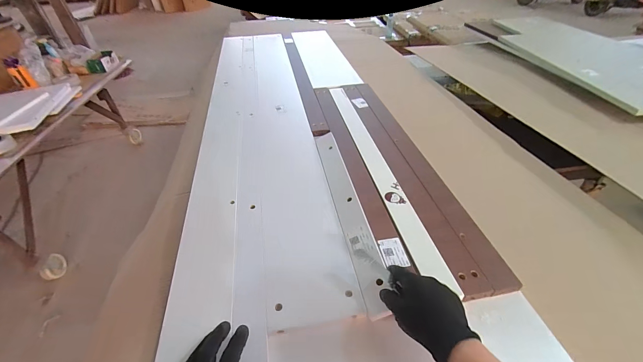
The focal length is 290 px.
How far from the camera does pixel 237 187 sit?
0.638 meters

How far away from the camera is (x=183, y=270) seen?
1.565ft

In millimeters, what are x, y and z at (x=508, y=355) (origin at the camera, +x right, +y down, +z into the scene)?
(262, 245, 404)

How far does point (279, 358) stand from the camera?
1.286 ft

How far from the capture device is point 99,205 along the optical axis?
5.733 ft

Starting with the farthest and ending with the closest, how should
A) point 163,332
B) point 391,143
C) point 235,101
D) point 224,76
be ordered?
1. point 224,76
2. point 235,101
3. point 391,143
4. point 163,332

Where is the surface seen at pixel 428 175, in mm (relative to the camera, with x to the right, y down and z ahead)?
(240, -12, 649)

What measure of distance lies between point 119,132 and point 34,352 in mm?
1563

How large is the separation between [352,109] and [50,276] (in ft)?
5.493

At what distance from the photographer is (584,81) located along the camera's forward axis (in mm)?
1034

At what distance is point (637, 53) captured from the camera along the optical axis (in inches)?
41.57

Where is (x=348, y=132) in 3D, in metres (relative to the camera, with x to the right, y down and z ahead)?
(0.073, -0.130, 0.779)

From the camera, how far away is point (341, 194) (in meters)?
0.611

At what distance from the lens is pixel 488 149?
86.9 cm

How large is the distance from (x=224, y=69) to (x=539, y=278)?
4.060 feet

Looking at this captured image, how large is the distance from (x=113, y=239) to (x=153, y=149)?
0.783 m

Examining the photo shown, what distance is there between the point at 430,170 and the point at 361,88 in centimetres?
45.8

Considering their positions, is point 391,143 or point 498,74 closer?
point 391,143

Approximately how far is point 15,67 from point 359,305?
7.317ft

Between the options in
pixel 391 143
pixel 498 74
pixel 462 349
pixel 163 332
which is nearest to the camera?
pixel 462 349

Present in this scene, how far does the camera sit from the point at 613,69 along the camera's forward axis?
1.110 meters

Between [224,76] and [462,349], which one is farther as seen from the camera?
[224,76]

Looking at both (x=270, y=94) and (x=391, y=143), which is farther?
(x=270, y=94)
